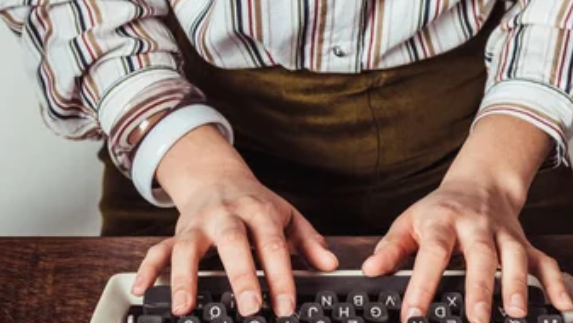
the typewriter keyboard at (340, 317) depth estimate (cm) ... 104
